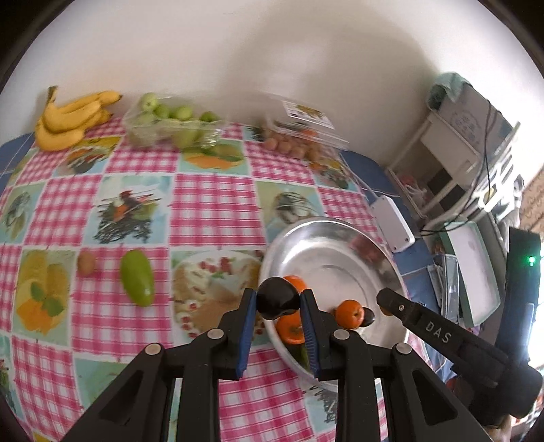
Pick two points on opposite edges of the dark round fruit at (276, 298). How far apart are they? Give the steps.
Actual size ≈ 2.4 cm
Edges: (269, 277), (283, 315)
Size in pixels = √((283 - 269)² + (315 - 277)²) = 40 px
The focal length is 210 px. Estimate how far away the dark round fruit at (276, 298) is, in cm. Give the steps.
Distance from the camera = focal length × actual size / size in pixels = 210 × 2.4 / 40 = 12.6 cm
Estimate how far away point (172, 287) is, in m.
0.20
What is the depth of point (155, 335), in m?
0.16
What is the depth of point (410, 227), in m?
0.38
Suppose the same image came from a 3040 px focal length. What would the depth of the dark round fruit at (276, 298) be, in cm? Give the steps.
Distance from the camera = focal length × actual size / size in pixels = 3040 × 2.4 / 40 = 182.4 cm
